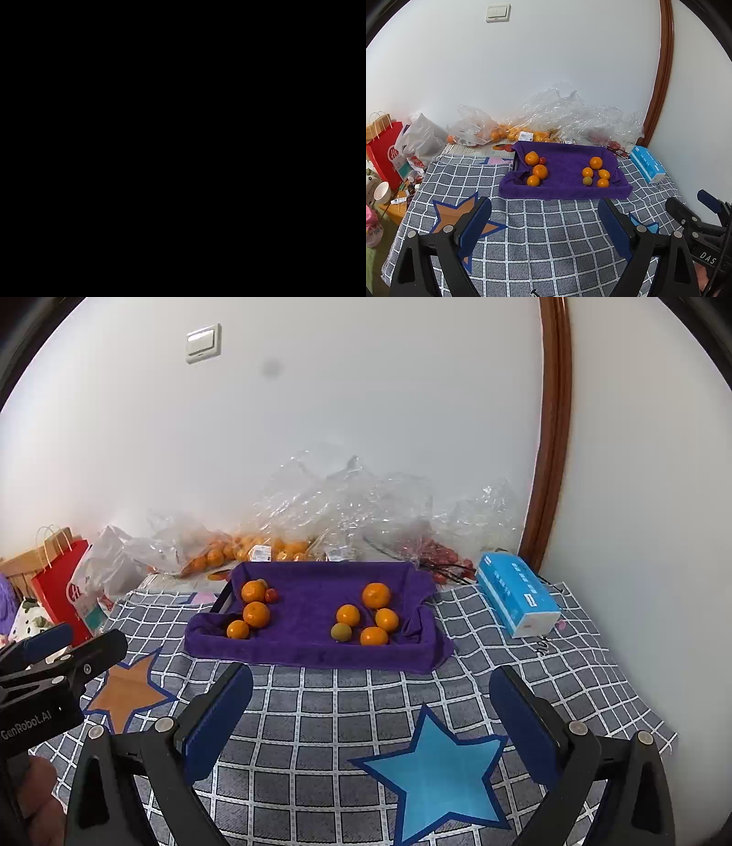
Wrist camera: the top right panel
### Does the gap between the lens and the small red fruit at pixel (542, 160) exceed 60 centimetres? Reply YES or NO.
NO

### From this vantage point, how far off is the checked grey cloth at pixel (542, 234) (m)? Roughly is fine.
0.26 metres

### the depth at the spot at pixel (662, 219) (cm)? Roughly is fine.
29 centimetres

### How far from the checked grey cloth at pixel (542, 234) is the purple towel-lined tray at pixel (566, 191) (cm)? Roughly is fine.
12 centimetres

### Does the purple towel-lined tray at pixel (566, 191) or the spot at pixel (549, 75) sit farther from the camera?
the spot at pixel (549, 75)

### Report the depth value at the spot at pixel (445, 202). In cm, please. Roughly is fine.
27 centimetres

